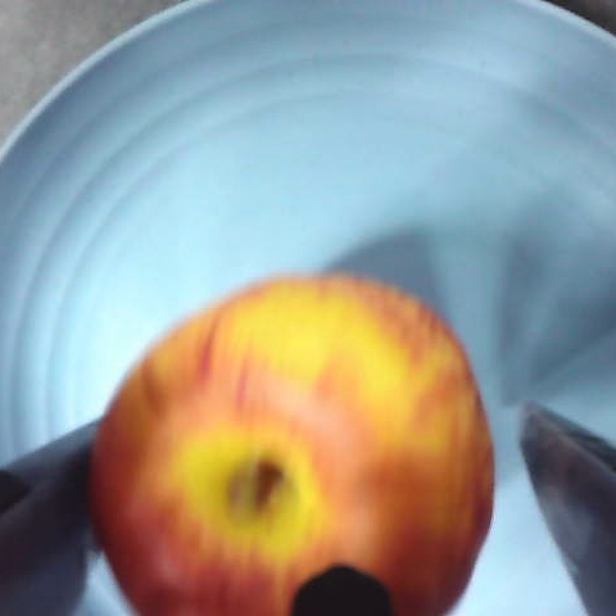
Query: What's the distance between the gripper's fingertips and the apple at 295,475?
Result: Around 2.1 in.
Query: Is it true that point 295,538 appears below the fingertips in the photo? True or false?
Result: True.
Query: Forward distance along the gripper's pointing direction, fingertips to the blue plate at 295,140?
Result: Around 1.3 in.
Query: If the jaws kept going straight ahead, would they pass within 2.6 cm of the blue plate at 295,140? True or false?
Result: False.
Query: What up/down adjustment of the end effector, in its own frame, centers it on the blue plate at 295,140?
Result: 2.3 in up.
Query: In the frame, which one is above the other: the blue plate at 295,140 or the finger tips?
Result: The blue plate at 295,140.
